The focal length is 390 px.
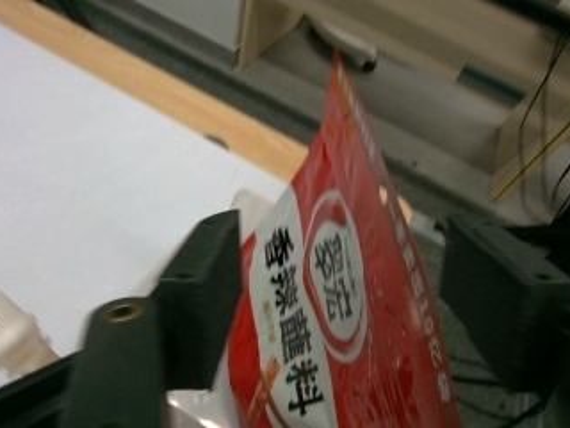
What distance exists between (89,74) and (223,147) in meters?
0.197

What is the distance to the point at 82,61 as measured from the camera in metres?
0.508

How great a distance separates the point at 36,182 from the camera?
1.182 feet

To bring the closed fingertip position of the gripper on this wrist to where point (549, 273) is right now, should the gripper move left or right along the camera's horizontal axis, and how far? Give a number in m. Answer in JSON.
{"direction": "right", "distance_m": 0.032}

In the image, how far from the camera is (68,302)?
0.992ft

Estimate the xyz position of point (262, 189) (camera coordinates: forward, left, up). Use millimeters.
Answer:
(413, 23, 26)

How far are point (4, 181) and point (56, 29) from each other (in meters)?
0.291

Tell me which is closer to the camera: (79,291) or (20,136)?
(79,291)

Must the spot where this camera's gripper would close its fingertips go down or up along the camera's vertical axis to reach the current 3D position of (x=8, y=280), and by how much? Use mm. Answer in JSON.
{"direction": "down", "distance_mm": 44}

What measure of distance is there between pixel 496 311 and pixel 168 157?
15.06 inches

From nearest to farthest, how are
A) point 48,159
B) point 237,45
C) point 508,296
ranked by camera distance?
point 508,296 → point 48,159 → point 237,45

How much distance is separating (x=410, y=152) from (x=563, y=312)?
1555 millimetres

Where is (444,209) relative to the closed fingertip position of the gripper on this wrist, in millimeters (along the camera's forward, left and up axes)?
(1255, -563, 23)

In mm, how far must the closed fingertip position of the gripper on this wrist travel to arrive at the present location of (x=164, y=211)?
289

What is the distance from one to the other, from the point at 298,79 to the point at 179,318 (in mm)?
1711

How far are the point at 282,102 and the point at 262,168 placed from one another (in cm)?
115.0

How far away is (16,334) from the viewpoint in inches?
5.28

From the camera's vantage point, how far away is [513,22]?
3.526 ft

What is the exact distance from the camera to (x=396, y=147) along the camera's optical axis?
152.4 centimetres

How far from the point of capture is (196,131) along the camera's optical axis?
47.3 centimetres

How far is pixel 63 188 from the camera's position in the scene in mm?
363

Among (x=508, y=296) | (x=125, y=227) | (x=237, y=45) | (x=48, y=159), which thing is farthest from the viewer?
(x=237, y=45)

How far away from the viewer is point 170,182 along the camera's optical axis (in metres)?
0.392

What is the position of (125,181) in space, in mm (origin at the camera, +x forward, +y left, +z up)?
(383, 153, 32)

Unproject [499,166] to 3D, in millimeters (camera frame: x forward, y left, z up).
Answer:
(1520, -876, 193)

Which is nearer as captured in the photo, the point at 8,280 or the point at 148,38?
the point at 8,280
